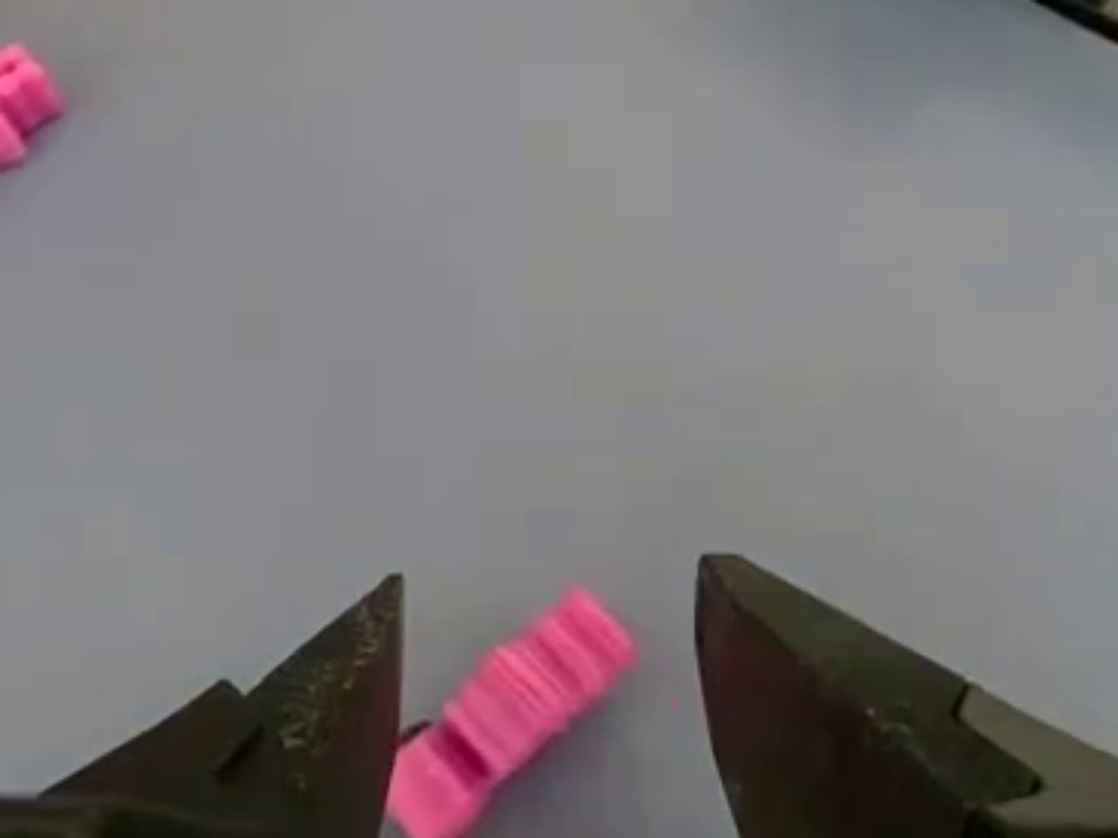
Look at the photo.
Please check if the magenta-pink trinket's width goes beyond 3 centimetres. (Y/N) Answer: N
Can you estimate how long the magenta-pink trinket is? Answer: 3.5 centimetres
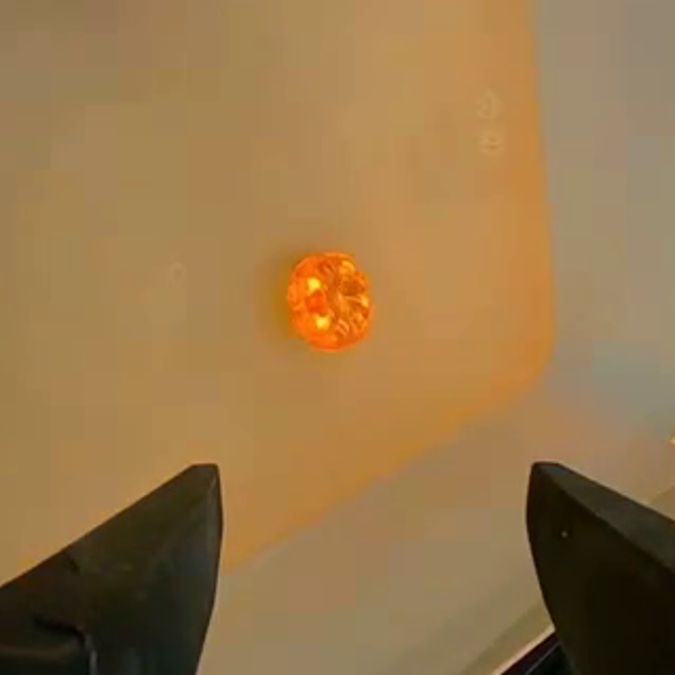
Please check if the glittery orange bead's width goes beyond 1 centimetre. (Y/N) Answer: Y
